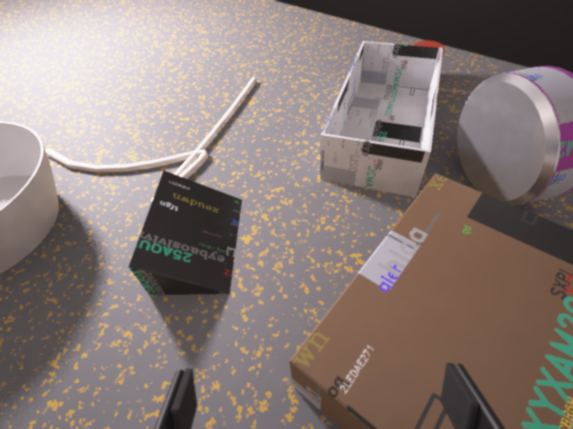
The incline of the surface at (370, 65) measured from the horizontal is 90 deg.
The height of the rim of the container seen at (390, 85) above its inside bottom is 4.1 cm.
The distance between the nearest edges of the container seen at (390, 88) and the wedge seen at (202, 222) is 6.4 cm.
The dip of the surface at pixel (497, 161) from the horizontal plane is 90 deg.
